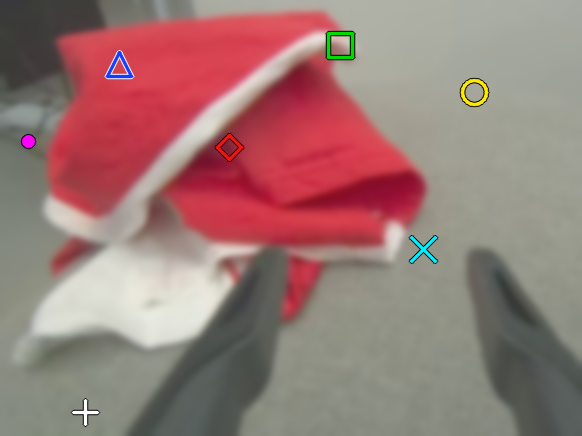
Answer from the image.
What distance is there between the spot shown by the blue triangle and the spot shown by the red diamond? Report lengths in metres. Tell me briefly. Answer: Around 0.066 meters, point to point.
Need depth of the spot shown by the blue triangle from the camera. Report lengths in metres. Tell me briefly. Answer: About 0.253 meters from the camera.
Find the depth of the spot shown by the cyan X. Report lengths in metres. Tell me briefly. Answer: Looks like 0.243 meters.
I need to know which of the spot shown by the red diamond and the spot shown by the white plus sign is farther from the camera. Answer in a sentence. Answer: The spot shown by the red diamond sits farther back.
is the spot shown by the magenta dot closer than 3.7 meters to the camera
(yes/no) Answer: Yes.
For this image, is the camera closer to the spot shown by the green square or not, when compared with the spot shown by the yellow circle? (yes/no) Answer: Yes.
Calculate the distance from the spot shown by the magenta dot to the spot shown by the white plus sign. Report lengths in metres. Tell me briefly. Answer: ~1.887 meters
